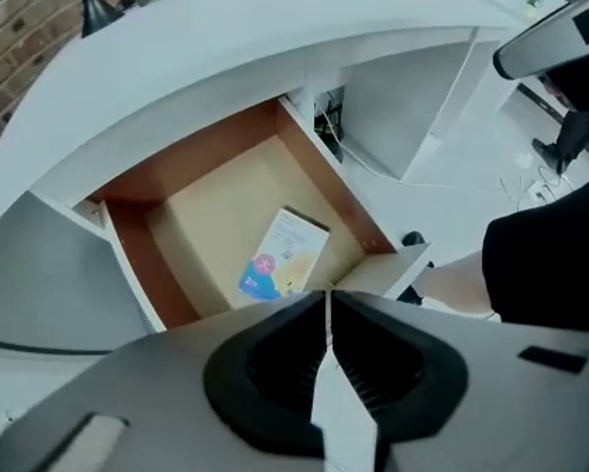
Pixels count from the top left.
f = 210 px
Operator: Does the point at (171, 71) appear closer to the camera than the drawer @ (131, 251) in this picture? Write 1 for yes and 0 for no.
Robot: 1
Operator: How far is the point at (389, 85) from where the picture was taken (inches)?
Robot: 23.7in
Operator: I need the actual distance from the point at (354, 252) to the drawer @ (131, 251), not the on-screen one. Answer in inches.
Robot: 12.0in
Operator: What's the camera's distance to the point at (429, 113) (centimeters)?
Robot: 54.6cm
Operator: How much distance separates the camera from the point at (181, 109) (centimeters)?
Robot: 15.9cm
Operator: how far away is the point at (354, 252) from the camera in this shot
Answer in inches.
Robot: 12.9in
